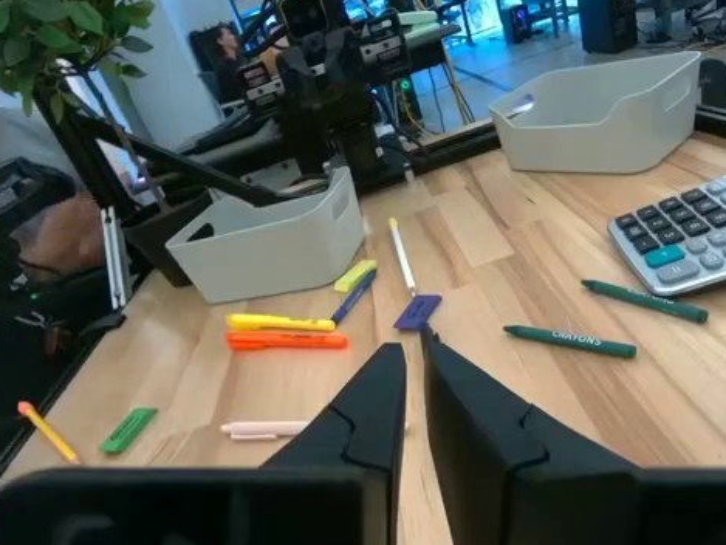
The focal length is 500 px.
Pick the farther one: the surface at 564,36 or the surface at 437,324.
The surface at 564,36.
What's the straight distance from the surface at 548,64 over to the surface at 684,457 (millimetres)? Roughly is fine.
4239 mm.
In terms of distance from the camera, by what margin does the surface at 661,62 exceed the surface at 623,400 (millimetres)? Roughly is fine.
263 mm.
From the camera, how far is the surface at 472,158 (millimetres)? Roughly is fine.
716 mm.
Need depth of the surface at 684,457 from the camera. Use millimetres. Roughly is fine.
232 mm.
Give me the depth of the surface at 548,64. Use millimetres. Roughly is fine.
3881 mm.
